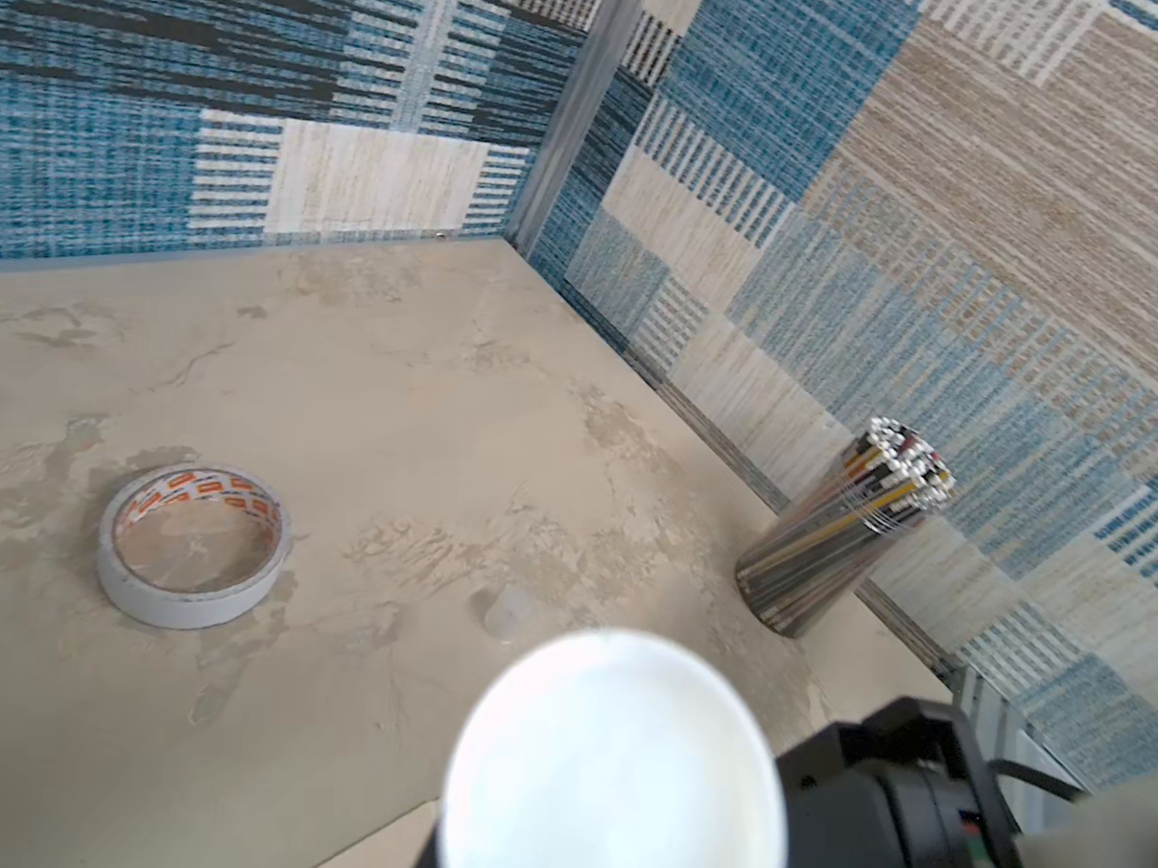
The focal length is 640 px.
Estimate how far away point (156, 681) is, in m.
0.321
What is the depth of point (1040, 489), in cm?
61.4
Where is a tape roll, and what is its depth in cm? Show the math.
Location: (177, 484)
Edge pixels: (191, 628), (198, 464)
Span in pixels = √((198 - 191)² + (628 - 464)²) = 164 px
Actual span ≈ 9.4 cm
Depth = focal length · actual span / span in pixels = 640 · 9.4 / 164 = 36.7 cm
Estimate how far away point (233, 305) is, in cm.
52.7
